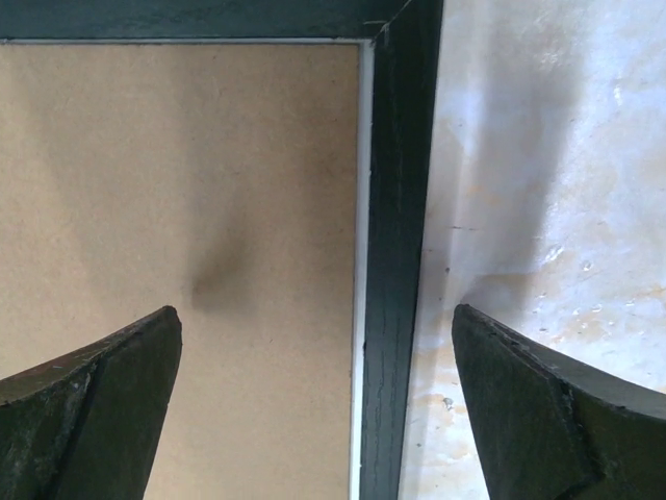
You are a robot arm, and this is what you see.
Tell me the distance from the camera to the thin white strip at <363, 208>.
a: 27 mm
b: 79 mm
c: 135 mm
d: 46 mm
c
Tell me the distance from the camera to the spot at <242, 464>.
a: 417 mm
b: 96 mm
c: 200 mm
d: 871 mm
c
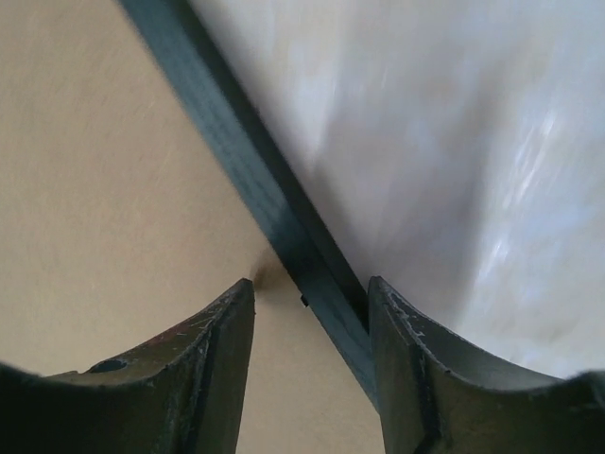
Tell me the distance from the camera to the worktop at <534, 189>.
a: 121 mm
b: 257 mm
a
Tell me the distance from the camera to the spot at <301, 146>.
a: 74 mm
b: 138 mm
c: 258 mm
d: 483 mm
b
